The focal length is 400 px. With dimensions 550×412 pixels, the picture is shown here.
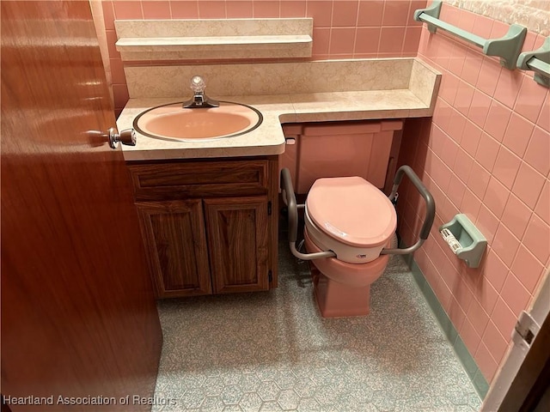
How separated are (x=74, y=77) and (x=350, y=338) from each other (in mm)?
1324

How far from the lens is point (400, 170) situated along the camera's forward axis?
167 cm

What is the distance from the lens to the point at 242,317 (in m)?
1.69

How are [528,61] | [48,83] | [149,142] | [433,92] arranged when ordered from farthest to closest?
[433,92], [149,142], [528,61], [48,83]

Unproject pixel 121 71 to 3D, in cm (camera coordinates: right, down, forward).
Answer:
(-62, -55, 162)

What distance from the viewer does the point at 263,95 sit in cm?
173

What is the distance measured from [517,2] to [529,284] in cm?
78

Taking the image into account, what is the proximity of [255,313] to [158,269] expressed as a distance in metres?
0.45

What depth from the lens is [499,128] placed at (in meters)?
1.21

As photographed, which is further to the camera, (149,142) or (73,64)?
(149,142)

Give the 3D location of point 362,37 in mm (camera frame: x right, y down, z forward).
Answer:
(361, -700, 1655)

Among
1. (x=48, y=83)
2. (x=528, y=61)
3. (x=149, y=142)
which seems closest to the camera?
(x=48, y=83)

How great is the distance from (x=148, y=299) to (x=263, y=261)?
1.53 ft

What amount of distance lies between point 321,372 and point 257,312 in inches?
15.0

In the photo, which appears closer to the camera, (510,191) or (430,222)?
(510,191)

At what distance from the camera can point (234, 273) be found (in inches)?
63.5

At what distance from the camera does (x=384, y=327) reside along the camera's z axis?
1643mm

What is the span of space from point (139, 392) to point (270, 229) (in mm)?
692

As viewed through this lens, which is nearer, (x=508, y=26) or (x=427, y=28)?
(x=508, y=26)

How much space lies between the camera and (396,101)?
1.67 meters

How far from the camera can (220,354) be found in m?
1.53

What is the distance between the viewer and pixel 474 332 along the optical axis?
1.40 meters

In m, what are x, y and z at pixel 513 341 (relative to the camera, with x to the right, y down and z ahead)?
(0.41, 0.24, 0.69)
